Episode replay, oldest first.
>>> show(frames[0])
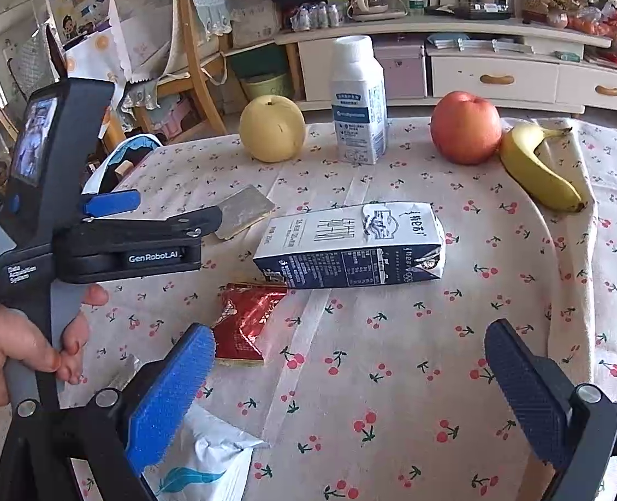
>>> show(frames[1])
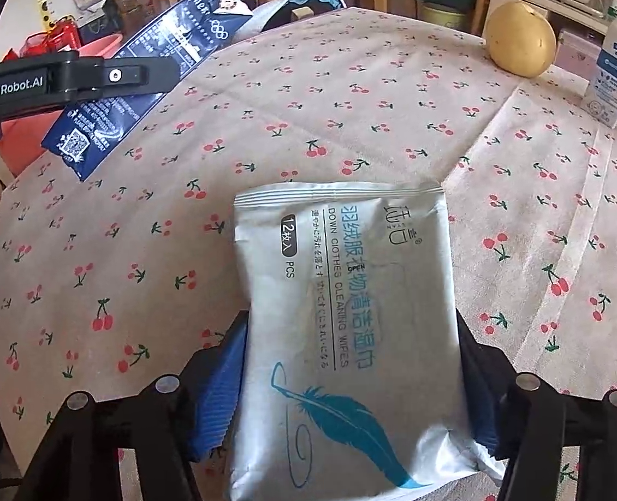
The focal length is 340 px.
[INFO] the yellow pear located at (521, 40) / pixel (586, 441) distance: 33.7 centimeters.
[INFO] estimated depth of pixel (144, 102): 14.5 centimeters.
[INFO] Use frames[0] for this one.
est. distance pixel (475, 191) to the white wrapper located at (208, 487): 31.2 centimeters.
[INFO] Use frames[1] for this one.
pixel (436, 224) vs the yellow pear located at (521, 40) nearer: Pixel (436, 224).
